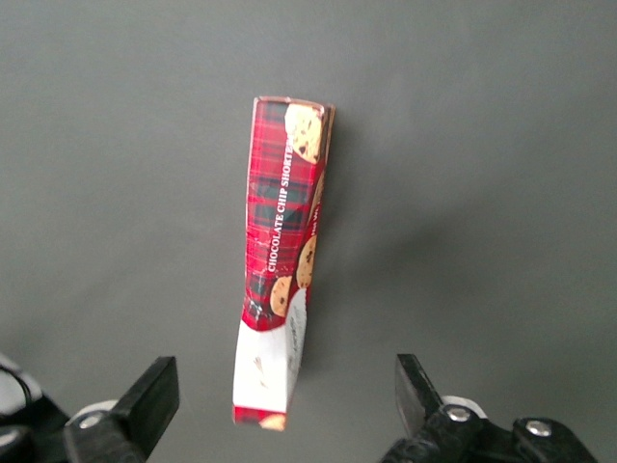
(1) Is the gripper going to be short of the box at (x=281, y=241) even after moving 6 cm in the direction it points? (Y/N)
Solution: Y.
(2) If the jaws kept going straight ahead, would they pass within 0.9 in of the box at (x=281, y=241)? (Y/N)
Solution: N.
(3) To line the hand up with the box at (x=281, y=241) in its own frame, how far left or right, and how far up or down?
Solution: 0.7 cm to the left, 3.3 cm up.
